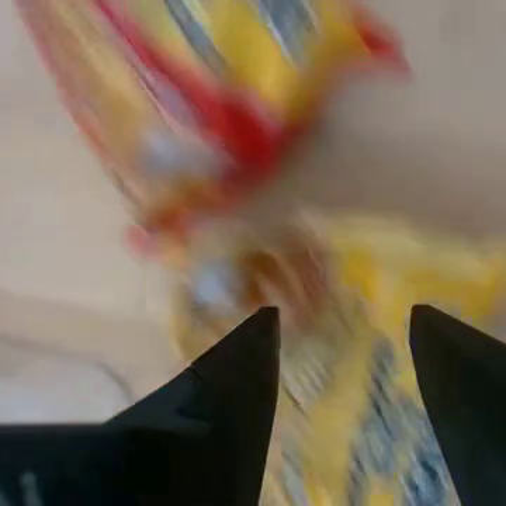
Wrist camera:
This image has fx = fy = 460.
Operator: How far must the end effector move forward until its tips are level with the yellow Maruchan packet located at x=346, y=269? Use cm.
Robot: 7.3 cm more.
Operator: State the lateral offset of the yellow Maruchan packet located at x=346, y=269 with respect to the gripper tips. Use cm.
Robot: 0.7 cm to the right to line up with the yellow Maruchan packet located at x=346, y=269.
